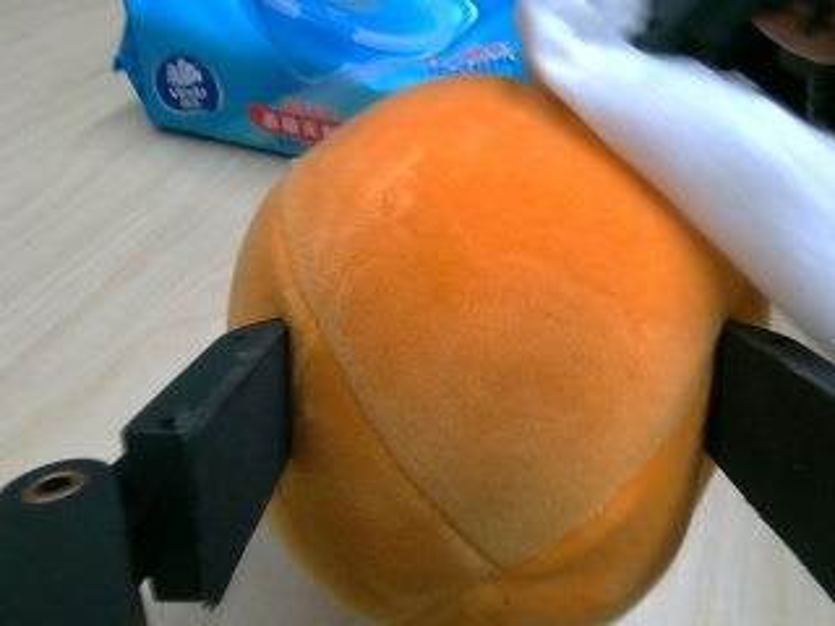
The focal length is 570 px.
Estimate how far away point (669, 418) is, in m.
0.08
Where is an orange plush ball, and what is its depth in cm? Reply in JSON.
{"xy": [504, 296], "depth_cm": 7.6}
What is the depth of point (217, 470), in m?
0.07
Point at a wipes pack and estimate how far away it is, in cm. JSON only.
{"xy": [251, 71], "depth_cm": 25.0}
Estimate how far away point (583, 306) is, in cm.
7.6
